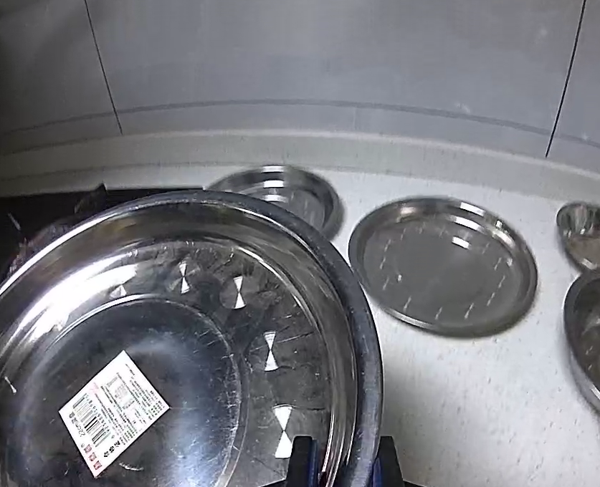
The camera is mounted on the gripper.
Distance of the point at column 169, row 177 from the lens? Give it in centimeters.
approx. 59 centimeters

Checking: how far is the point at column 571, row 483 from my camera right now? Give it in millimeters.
approx. 243 millimeters

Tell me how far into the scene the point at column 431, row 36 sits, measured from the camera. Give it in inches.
approx. 17 inches

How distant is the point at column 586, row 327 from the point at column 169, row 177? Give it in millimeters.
approx. 531 millimeters

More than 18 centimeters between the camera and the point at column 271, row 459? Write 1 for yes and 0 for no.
0

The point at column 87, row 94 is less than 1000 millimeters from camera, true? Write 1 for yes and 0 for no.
1

